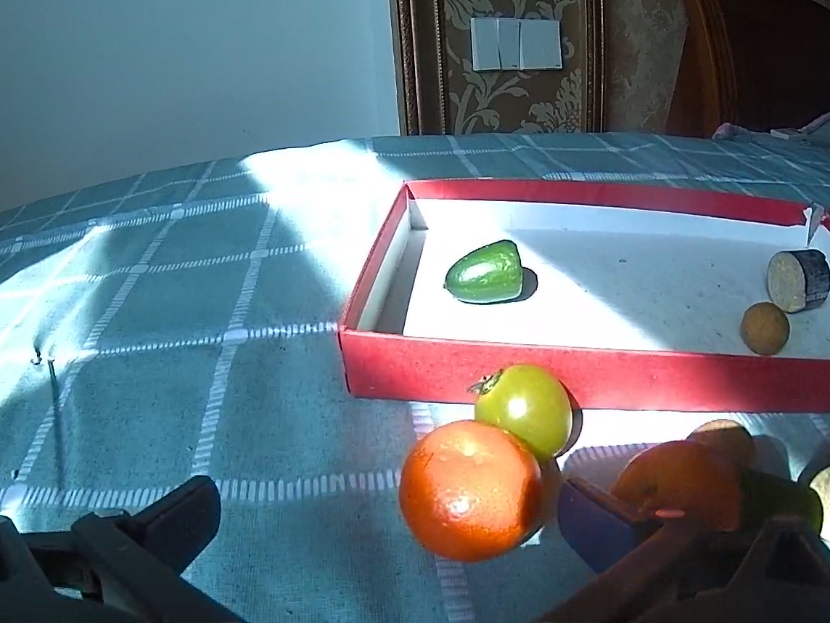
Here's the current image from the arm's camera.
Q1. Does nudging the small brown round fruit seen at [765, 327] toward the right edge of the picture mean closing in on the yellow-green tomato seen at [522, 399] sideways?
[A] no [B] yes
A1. A

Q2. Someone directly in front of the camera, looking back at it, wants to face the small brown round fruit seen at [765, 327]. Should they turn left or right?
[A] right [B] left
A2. B

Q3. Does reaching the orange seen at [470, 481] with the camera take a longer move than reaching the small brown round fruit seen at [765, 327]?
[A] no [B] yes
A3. A

